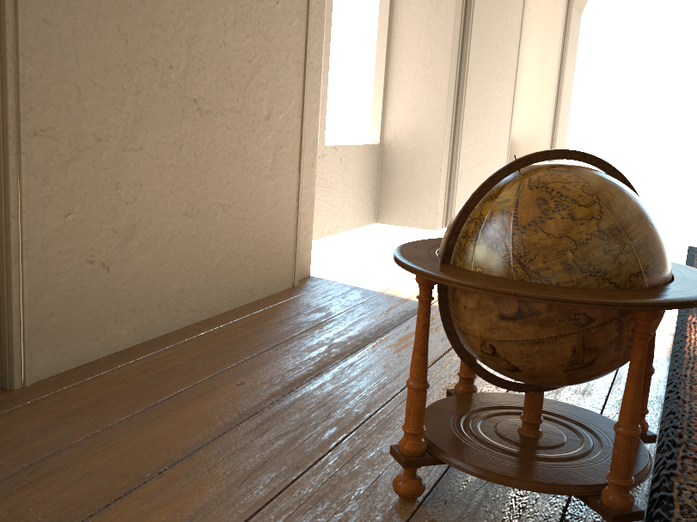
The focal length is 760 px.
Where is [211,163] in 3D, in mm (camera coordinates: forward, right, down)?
(5335, -963, -687)

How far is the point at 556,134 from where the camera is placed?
1787 cm

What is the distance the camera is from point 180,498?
2986 millimetres

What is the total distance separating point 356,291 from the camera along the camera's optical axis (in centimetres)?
672

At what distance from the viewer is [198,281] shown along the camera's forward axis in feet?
17.7

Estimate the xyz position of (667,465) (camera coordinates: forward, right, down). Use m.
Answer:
(3.57, 1.47, 0.94)

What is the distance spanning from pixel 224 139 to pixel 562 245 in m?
3.28

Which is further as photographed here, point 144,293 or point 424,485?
point 144,293

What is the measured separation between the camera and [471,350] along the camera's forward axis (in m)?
3.09

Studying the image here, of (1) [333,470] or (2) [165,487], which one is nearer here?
(2) [165,487]

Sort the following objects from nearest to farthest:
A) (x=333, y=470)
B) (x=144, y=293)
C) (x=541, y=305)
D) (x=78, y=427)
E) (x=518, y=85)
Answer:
(x=541, y=305) < (x=333, y=470) < (x=78, y=427) < (x=144, y=293) < (x=518, y=85)

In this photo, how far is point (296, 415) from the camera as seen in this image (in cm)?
390

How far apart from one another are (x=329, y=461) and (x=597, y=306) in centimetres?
147

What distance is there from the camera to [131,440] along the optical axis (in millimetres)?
3459

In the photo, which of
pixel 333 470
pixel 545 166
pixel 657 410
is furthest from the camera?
pixel 657 410

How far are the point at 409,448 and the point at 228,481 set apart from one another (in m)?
0.77

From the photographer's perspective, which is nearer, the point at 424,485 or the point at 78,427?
the point at 424,485

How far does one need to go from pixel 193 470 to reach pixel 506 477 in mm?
1300

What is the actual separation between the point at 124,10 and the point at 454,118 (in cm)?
700

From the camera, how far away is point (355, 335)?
538 cm

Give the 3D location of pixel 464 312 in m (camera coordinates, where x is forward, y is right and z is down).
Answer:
(2.95, 0.44, 0.20)

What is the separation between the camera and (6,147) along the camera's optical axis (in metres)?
3.72

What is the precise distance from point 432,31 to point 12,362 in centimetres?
787
